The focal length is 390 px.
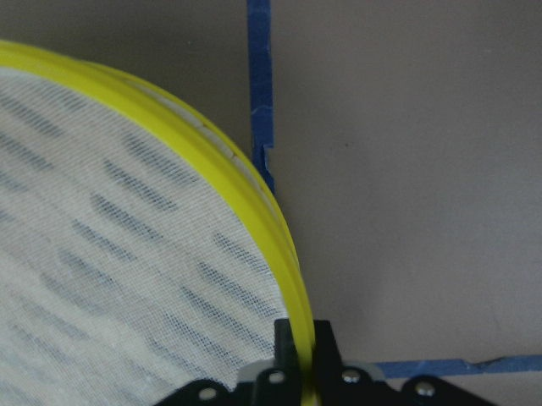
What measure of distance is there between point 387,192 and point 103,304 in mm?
137

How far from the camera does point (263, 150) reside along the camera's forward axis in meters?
0.18

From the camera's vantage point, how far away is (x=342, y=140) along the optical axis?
7.09 inches

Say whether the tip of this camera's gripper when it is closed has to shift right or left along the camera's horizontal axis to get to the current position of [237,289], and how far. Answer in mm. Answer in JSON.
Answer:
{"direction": "left", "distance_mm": 27}

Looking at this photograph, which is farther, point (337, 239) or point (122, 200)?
point (337, 239)

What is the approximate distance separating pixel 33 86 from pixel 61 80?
0.114 ft

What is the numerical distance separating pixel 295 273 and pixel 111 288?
8.4 centimetres

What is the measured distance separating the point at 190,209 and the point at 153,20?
8.2 centimetres

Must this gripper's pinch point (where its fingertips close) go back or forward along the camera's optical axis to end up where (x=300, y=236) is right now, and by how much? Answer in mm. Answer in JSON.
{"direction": "forward", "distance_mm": 29}

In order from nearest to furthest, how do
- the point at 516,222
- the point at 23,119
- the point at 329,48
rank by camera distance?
the point at 23,119 < the point at 329,48 < the point at 516,222

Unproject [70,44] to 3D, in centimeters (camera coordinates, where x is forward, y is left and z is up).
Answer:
(16.7, 8.6, 6.8)

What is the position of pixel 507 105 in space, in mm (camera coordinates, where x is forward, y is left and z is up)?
(179, -107, 45)

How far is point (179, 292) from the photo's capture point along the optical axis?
0.17 m

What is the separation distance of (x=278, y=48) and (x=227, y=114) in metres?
0.04

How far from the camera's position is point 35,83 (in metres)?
0.14

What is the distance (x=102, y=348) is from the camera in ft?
0.57

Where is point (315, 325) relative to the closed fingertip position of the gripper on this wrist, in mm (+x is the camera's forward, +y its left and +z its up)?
(-10, -4, 11)

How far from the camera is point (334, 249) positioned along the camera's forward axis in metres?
0.19

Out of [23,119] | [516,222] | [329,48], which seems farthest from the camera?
[516,222]

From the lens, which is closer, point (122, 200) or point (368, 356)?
point (122, 200)

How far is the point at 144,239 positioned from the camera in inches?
6.45

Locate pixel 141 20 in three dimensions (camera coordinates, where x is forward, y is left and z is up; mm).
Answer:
(166, 55, 77)

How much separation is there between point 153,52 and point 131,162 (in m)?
0.05

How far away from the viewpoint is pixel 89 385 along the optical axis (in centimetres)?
17.6

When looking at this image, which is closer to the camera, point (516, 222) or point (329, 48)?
point (329, 48)

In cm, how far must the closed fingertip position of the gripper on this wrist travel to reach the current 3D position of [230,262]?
4.4

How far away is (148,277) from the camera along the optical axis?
0.17m
